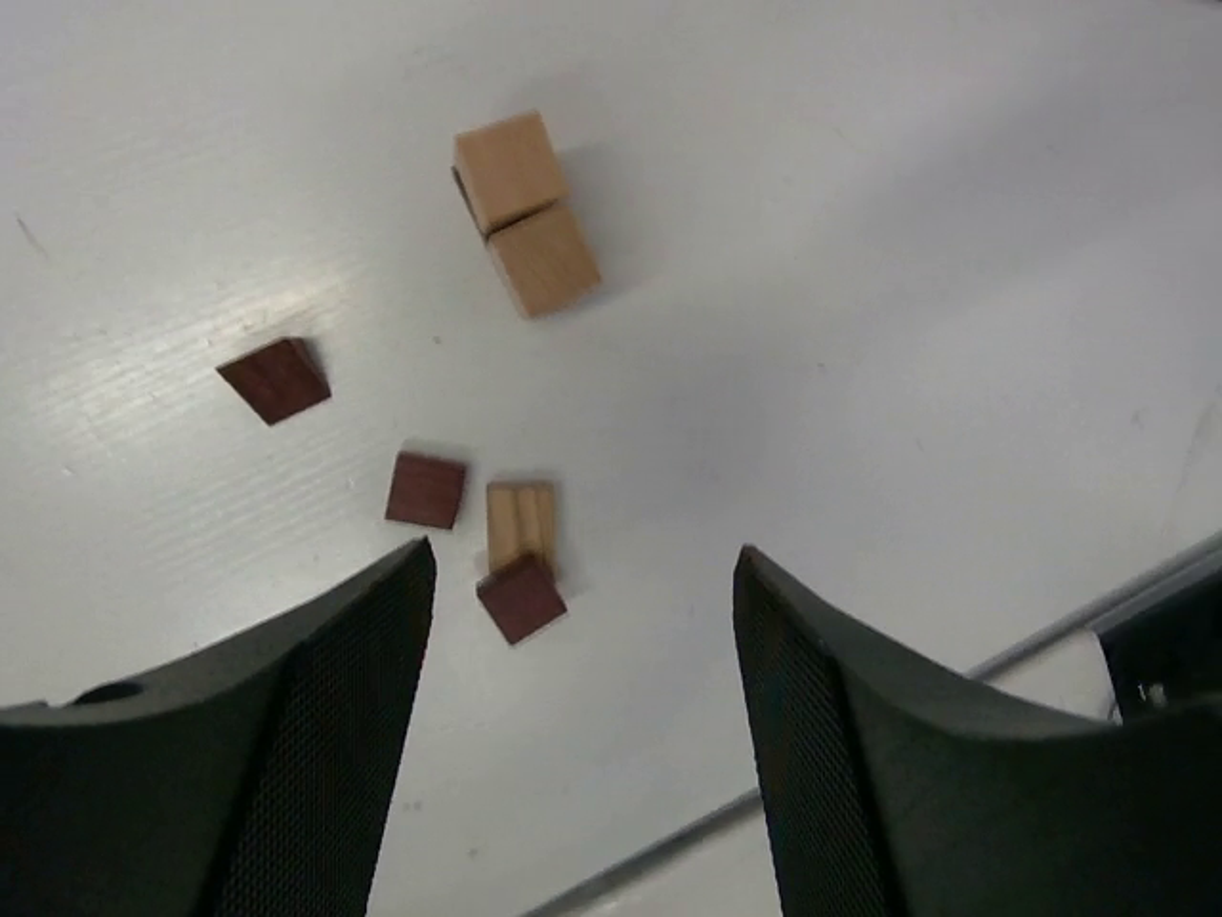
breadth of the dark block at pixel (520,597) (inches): 1.2
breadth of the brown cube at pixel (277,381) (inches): 1.2
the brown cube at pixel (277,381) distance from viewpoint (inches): 12.0
